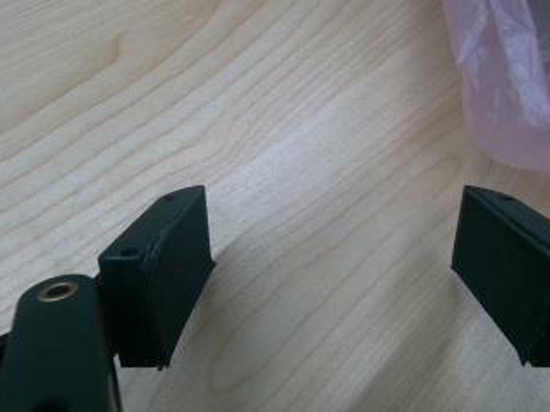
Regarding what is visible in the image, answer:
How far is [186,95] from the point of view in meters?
0.14

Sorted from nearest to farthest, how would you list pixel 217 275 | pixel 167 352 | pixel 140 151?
pixel 167 352
pixel 217 275
pixel 140 151

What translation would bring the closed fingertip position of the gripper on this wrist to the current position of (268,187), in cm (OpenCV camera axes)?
(-2.1, -1.2, 0.8)

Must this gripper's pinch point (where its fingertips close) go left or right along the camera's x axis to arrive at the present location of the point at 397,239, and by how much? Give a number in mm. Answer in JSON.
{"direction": "right", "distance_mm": 18}

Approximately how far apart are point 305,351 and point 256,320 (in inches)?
0.59

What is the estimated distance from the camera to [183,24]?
158 millimetres

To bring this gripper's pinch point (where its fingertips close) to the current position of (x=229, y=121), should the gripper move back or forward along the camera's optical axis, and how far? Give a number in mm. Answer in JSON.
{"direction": "forward", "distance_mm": 21}

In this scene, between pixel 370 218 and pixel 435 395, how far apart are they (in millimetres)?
50

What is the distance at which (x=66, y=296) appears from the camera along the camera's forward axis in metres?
0.07

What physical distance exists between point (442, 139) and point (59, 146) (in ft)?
0.43

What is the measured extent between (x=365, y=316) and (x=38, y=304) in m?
0.07

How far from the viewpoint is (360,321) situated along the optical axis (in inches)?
3.87

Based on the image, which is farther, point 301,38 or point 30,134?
point 301,38

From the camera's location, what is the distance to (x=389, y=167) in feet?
0.40

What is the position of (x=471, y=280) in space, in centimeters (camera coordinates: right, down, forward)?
(5.1, 1.9, 9.2)

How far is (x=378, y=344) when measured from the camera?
9.5cm

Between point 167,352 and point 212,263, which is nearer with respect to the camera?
point 167,352

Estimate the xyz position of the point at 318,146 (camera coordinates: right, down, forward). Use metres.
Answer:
(0.015, -0.020, 0.126)

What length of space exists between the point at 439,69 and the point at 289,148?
72 mm

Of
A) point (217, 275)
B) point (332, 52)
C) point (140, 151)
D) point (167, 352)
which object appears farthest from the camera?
point (332, 52)

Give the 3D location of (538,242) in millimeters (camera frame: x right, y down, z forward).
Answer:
(48, 7, 64)

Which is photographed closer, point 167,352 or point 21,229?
point 167,352

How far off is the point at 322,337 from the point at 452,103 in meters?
0.10

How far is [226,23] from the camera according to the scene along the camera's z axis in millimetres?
158

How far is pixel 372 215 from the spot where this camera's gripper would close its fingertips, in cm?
1.2

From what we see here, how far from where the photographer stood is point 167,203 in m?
0.09

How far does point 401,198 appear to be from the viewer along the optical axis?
11.6cm
